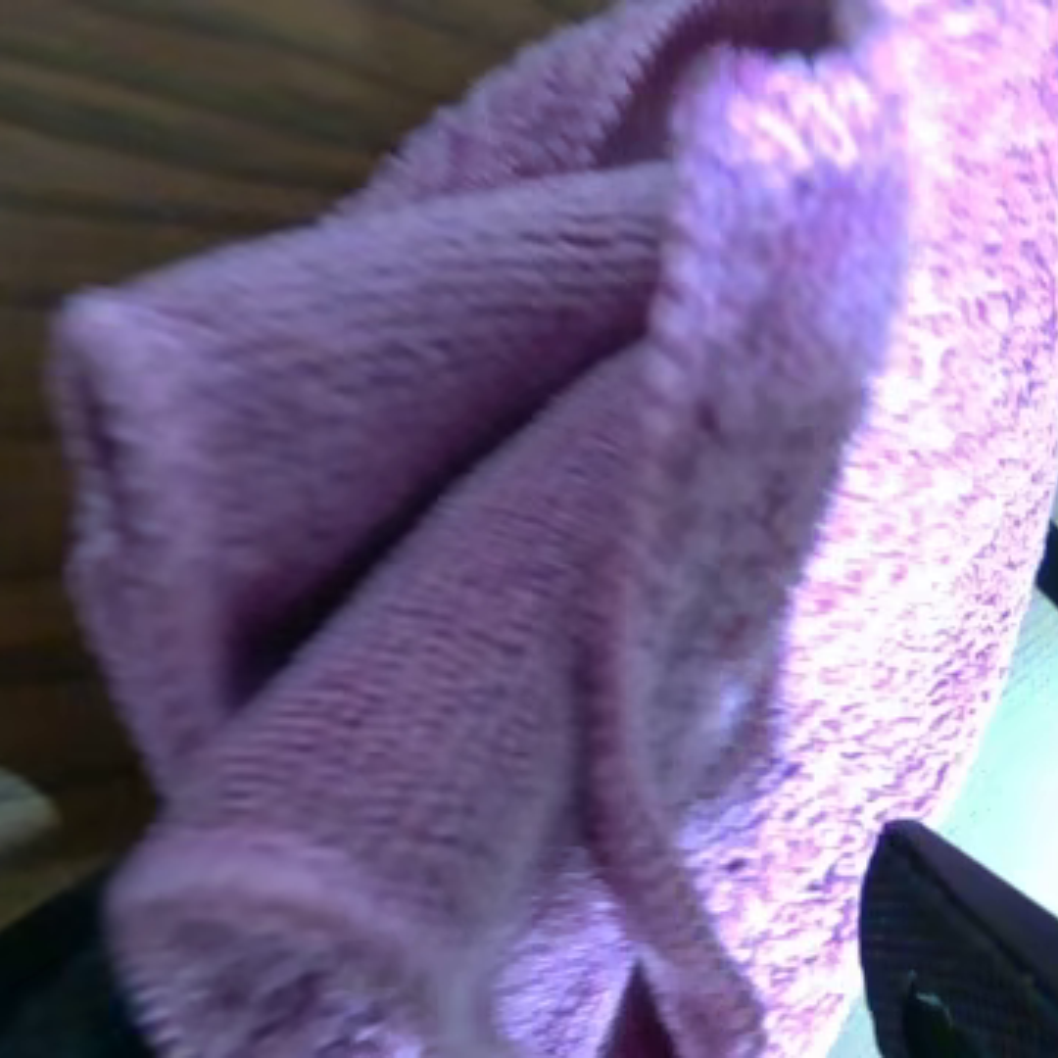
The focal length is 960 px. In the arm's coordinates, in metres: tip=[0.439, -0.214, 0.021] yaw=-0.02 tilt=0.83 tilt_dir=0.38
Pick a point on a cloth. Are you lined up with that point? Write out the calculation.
Cloth: pixel (568, 445)
Where the gripper would land if lowered straight down: (530, 868)
Gap right in the picture ≈ 0.004 m
Gap up in the picture ≈ 0.042 m
Picture right, in the arm's axes = (cos(yaw), sin(yaw)) = (cos(-0.02), sin(-0.02)) = (1.000, -0.020)
Picture up, in the arm's axes = (-sin(yaw), cos(yaw)) = (0.020, 1.000)
Move = gap right × picture right + gap up × picture up = 0.004 × (1.000, -0.020) + 0.042 × (0.020, 1.000) = (0.005, 0.042) m
Goal = tip + move = (0.439, -0.214) + (0.005, 0.042) = (0.444, -0.172) m
Distance to move = √(0.005² + 0.042²) = 0.042 m
Lined up (within 0.02 m)? 0.042 ≥ 0.02, so no
